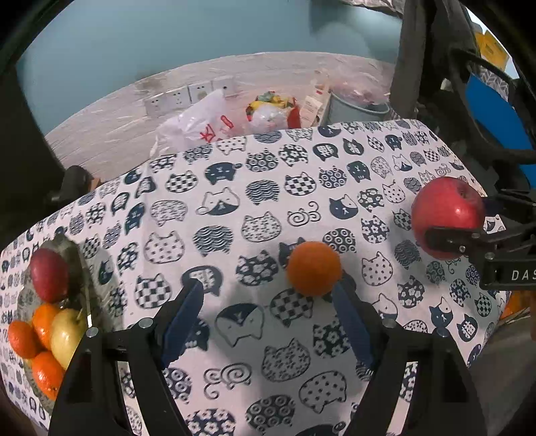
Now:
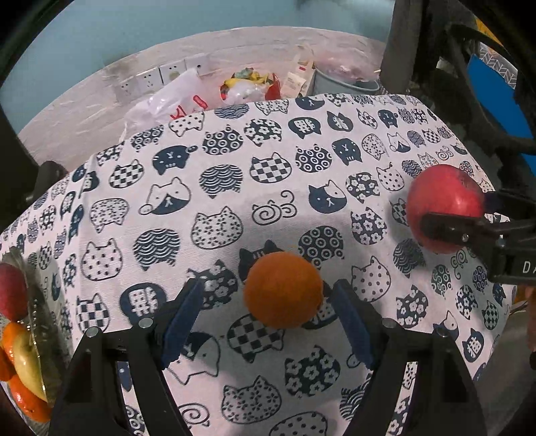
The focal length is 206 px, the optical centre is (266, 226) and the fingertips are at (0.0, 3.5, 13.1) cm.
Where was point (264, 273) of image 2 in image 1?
[300, 257]
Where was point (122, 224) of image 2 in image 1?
[182, 221]
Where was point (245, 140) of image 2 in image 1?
[280, 161]
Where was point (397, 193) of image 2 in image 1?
[399, 205]
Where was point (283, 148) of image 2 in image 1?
[309, 168]
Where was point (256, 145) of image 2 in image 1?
[288, 165]
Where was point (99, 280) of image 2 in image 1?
[162, 263]
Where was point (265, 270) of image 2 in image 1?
[301, 255]
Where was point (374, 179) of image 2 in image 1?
[380, 194]
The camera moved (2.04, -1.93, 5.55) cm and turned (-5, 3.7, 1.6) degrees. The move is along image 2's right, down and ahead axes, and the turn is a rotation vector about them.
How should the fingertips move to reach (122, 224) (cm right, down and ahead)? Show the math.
Match in image 1: (182, 221)
Lens distortion: too large to triangulate
Depth ≈ 14.5 cm
Right of the camera ≈ -12.4 cm
Down from the camera ≈ -0.1 cm
Offset = (right, down, depth) − fingertips = (-12.4, -0.1, 14.5) − (0.0, 3.5, 13.1) = (-12.4, -3.6, 1.4) cm
Would closing now pinch that exact spot? no
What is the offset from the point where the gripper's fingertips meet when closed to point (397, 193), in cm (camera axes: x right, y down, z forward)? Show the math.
Match in image 1: (399, 205)
Lens distortion: too large to triangulate
Depth ≈ 19.7 cm
Right of the camera ≈ 14.8 cm
Down from the camera ≈ -3.7 cm
Offset = (right, down, depth) − fingertips = (14.8, -3.7, 19.7) − (0.0, 3.5, 13.1) = (14.8, -7.2, 6.6) cm
Would closing now pinch that exact spot? no
